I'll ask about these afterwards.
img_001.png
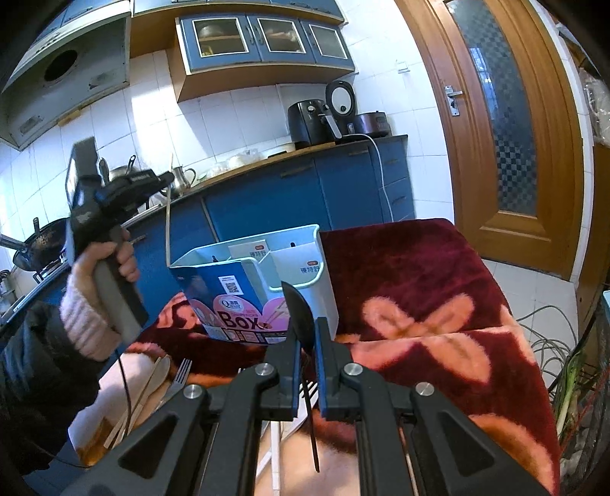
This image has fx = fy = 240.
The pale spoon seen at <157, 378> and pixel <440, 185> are 1.55 meters apart.
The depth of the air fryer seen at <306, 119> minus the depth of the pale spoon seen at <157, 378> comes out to 0.79 meters.
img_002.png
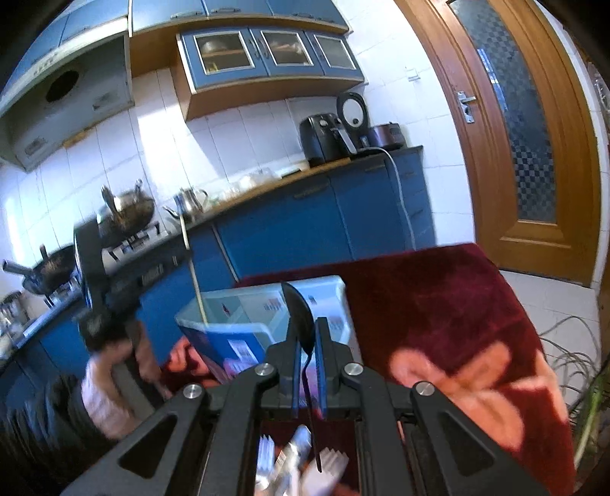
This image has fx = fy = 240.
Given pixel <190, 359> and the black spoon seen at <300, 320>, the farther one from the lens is pixel <190, 359>.
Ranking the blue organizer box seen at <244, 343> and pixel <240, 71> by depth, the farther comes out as pixel <240, 71>.
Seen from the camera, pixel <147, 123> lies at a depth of 0.82 meters.
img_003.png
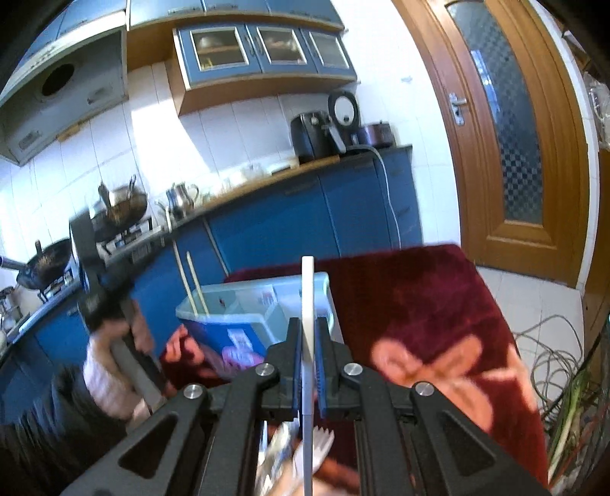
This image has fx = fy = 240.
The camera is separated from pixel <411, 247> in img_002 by 1.23 meters.
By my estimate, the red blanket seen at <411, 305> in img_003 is 0.31 meters from the camera.
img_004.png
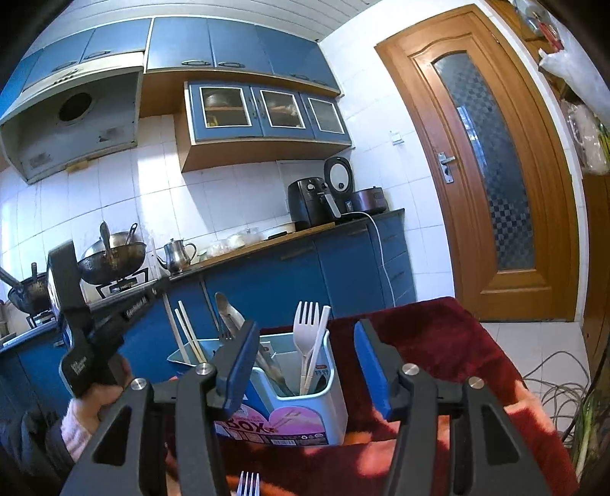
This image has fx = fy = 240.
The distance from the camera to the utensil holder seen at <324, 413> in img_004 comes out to 0.18 meters.
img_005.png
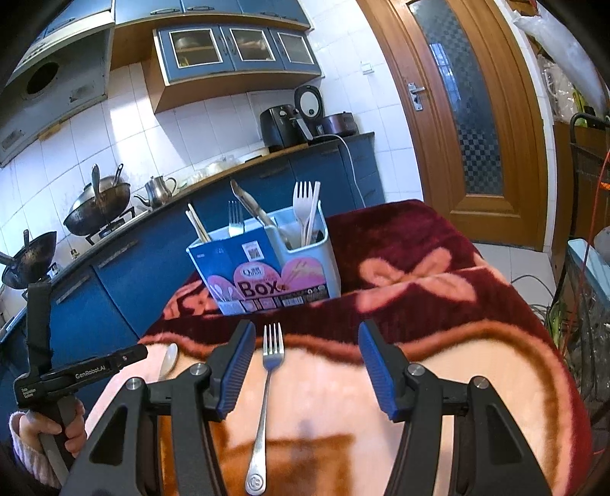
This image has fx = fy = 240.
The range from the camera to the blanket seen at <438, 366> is 0.16 meters.
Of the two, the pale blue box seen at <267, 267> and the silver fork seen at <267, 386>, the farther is the pale blue box.
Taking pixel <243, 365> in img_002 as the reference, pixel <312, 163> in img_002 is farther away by 0.93 meters.
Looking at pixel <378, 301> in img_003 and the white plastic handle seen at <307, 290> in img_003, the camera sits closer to the white plastic handle seen at <307, 290> in img_003.
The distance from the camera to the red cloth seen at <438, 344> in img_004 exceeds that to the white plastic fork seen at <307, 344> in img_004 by 0.06 meters.
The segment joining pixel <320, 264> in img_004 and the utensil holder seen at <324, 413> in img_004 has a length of 0.79 meters.
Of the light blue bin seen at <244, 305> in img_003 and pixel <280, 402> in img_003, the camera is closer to pixel <280, 402> in img_003.
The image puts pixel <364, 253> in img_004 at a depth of 1.14 meters.
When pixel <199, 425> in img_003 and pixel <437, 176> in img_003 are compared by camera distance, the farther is pixel <437, 176> in img_003.
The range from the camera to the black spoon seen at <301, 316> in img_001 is 0.11 meters.
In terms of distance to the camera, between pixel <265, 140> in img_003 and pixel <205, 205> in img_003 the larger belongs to pixel <265, 140> in img_003.
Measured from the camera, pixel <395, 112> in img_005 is 1.15 meters away.
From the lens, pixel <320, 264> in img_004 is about 0.96 meters away.
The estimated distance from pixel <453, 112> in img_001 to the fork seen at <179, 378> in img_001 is 1.50 meters.
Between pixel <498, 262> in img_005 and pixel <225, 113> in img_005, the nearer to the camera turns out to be pixel <498, 262> in img_005.
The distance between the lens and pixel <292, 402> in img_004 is 0.18 meters.
